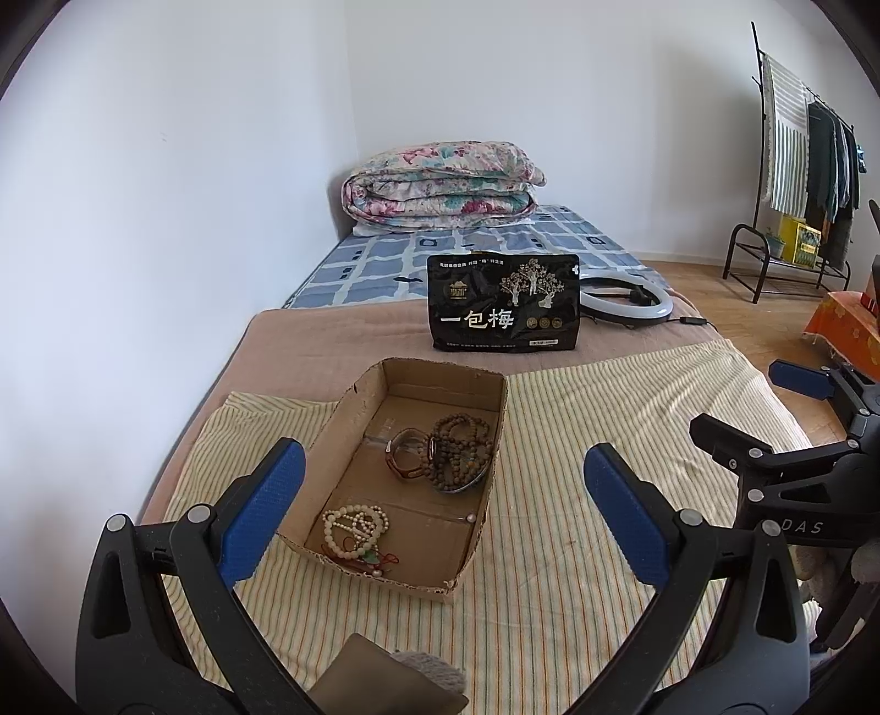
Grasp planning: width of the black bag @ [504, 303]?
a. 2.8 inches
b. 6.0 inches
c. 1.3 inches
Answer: b. 6.0 inches
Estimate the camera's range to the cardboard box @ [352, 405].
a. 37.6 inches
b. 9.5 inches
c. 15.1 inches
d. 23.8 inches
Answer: c. 15.1 inches
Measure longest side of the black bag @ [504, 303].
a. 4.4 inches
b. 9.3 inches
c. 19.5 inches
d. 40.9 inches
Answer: b. 9.3 inches
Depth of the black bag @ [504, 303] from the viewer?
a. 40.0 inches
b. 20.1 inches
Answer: b. 20.1 inches
